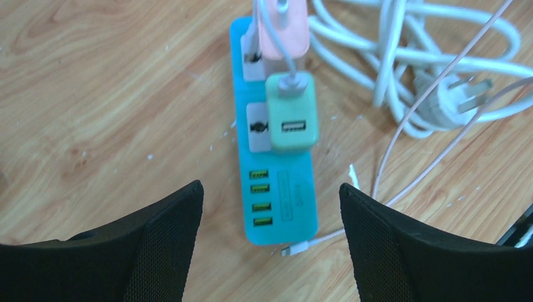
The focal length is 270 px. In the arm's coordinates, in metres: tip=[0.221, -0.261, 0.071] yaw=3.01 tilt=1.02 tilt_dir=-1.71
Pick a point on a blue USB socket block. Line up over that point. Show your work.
Blue USB socket block: at (276, 173)
Where the gripper would land: (269, 188)
Offset right in the image ≈ 0.005 m
Offset up in the image ≈ 0.010 m
Image right, in the arm's axes = (cos(yaw), sin(yaw)) = (cos(3.01), sin(3.01)) = (-0.991, 0.131)
Image up, in the arm's axes = (-sin(yaw), cos(yaw)) = (-0.131, -0.991)
Move = offset right * image right + offset up * image up = 0.005 * (-0.991, 0.131) + 0.010 * (-0.131, -0.991) = (-0.006, -0.009) m
Target = tip + move = (0.221, -0.261) + (-0.006, -0.009) = (0.215, -0.270) m
Distance to move = sqrt((-0.006)^2 + (-0.009)^2) = 0.011 m
Lined up already (within 0.02 m)? 0.011 < 0.02, so yes
